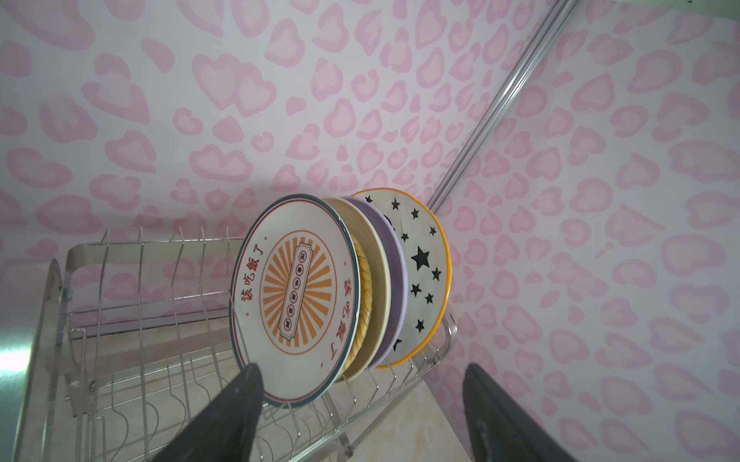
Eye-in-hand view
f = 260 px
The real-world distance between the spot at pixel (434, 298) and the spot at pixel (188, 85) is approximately 17.4 inches.
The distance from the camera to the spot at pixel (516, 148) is 26.2 inches.
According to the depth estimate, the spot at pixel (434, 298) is 11.3 inches from the camera.
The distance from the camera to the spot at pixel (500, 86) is 26.2 inches.
